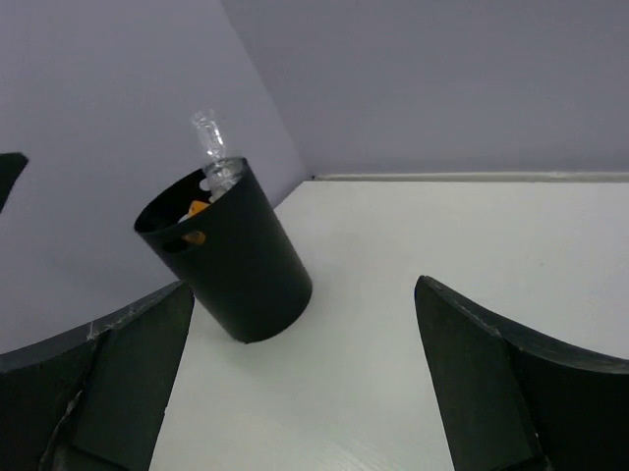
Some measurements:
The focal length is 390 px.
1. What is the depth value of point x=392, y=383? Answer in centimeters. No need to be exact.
That's 47 cm.
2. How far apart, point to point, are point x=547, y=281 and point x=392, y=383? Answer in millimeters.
238 mm
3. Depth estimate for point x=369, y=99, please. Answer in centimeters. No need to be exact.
It's about 81 cm away.
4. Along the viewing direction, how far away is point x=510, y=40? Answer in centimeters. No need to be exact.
It's about 58 cm away.
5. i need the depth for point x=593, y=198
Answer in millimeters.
Close to 575 mm.
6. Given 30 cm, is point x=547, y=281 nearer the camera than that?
no
